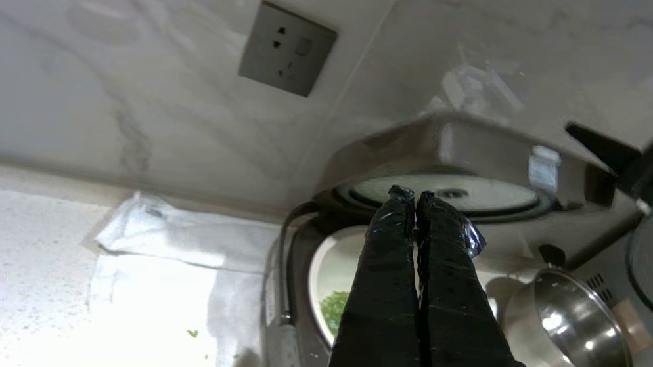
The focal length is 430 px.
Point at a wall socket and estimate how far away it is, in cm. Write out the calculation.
Pixel: (286, 50)
Endpoints: (249, 37), (324, 63)
Size in pixels = sqrt((324 - 249)^2 + (63 - 37)^2) = 79 px
Physical size: about 9.2 cm
Distance = focal length * physical size / size in pixels = 430 * 9.2 / 79 = 50.1 cm
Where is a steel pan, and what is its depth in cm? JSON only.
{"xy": [573, 335], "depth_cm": 88.5}
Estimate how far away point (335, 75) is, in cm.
54.9
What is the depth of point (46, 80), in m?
0.474
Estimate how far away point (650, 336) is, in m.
0.818
